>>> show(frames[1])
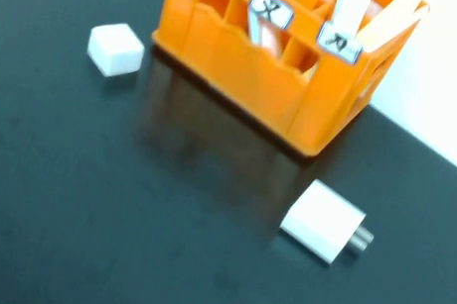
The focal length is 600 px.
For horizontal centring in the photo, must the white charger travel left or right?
Left.

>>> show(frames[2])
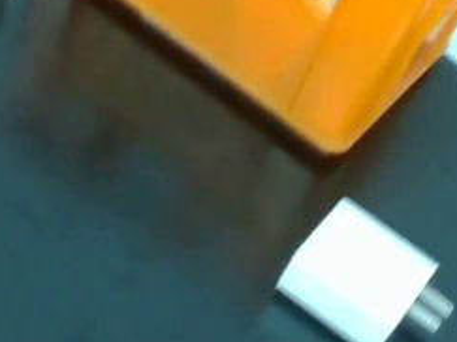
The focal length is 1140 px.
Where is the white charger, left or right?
Right.

